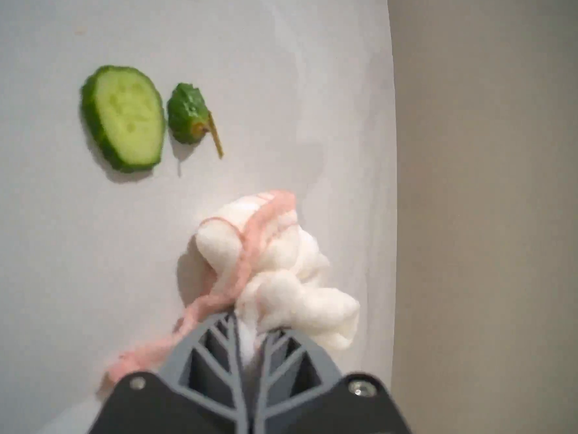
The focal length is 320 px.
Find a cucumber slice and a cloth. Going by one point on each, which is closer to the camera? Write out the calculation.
Cucumber slice: pixel (121, 105), depth ~ 8.6 cm
Cloth: pixel (270, 267), depth ~ 11.0 cm
Compare the depths: 8.6 < 11.0
Answer: cucumber slice
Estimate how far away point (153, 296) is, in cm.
10.2
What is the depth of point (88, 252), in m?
0.082
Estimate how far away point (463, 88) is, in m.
0.738
